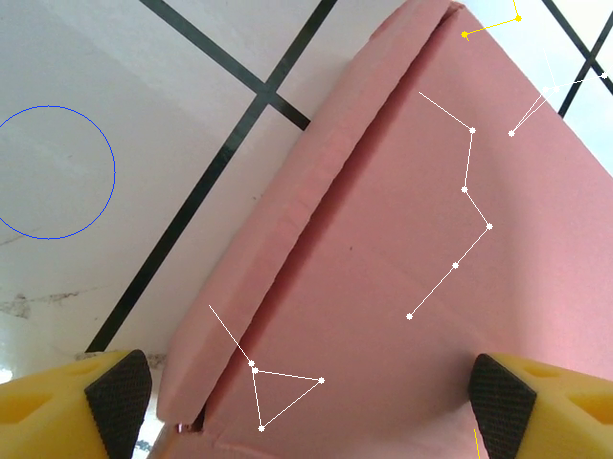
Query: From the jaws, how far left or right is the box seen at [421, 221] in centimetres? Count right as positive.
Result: 2.8
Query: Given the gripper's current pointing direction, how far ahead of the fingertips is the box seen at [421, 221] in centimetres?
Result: 1.8
